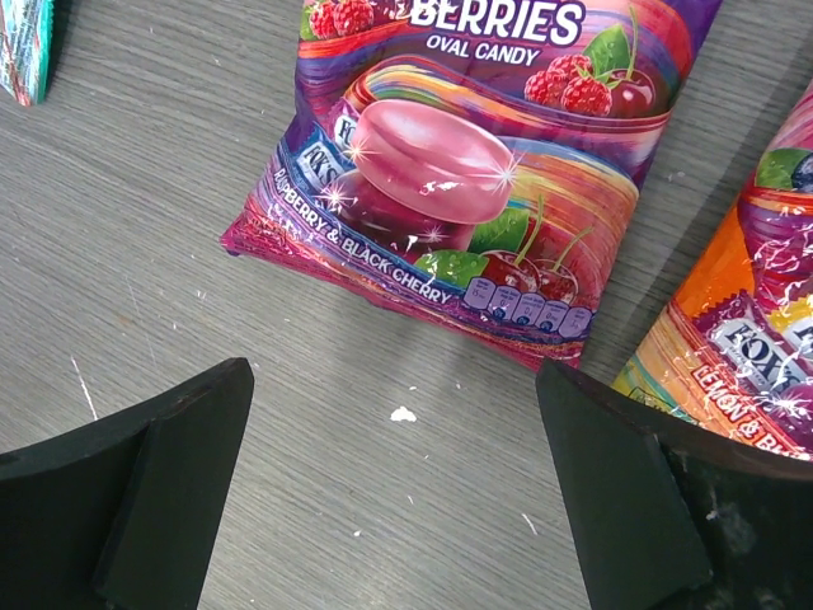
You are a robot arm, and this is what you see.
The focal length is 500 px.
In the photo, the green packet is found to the left of the gripper.
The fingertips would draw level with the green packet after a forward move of 15.0 cm.
